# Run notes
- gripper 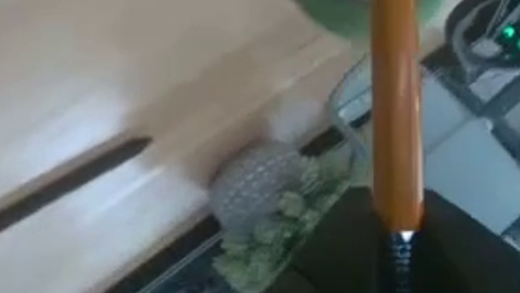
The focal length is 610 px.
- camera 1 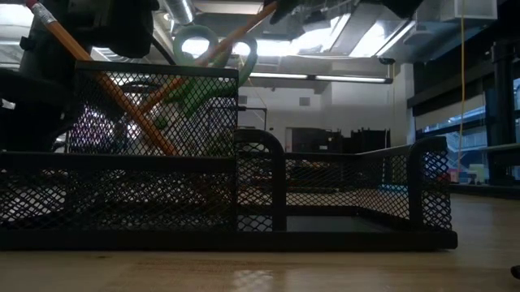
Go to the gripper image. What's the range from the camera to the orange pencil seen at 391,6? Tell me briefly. Maybe 85 millimeters.
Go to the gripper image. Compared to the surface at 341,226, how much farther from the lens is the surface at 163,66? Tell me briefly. Something like 285 millimeters.
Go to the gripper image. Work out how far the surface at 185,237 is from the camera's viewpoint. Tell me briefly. 607 millimeters from the camera.
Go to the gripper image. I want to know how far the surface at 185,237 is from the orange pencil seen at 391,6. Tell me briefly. Close to 540 millimeters.
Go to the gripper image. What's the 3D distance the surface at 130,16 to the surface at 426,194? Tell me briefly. It's about 248 millimeters.
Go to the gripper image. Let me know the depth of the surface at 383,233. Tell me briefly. Roughly 87 millimeters from the viewpoint.
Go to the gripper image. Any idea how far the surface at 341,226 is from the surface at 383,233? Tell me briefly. Looks like 7 millimeters.
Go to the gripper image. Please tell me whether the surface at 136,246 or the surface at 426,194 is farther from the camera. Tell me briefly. The surface at 136,246 is the more distant one.
